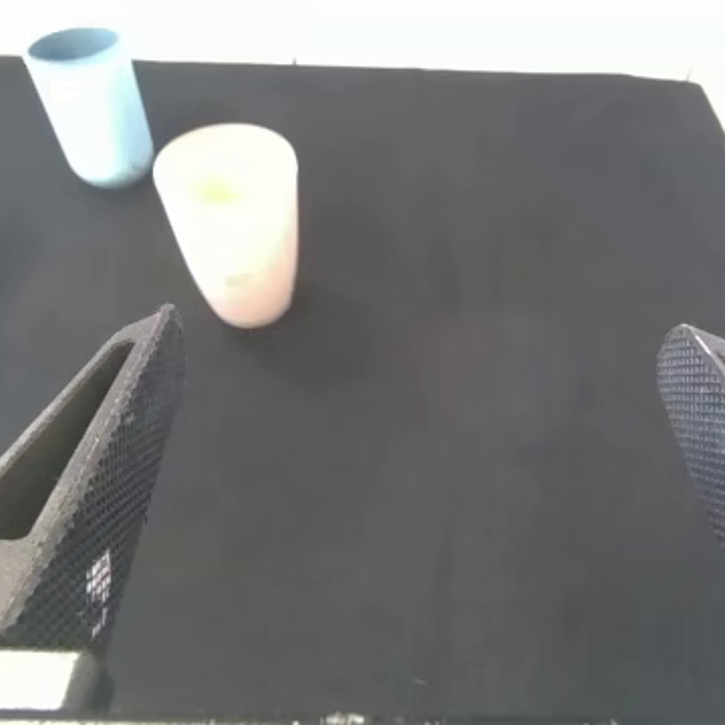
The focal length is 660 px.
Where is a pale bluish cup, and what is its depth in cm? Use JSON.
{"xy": [69, 91], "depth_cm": 45.4}
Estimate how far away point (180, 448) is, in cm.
37.0
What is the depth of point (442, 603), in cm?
31.4
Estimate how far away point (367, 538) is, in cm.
33.5
